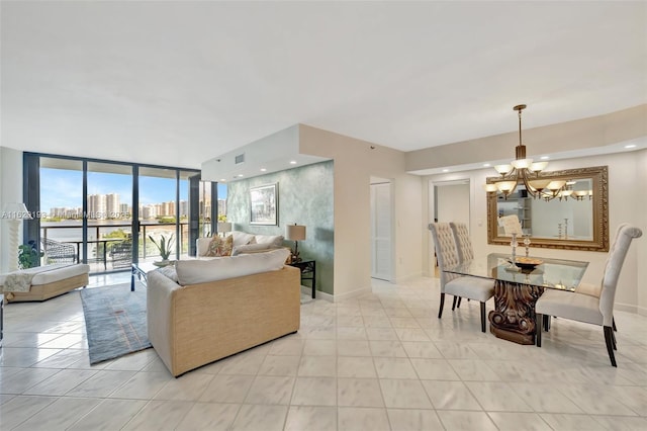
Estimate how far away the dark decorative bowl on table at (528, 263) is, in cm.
304.1
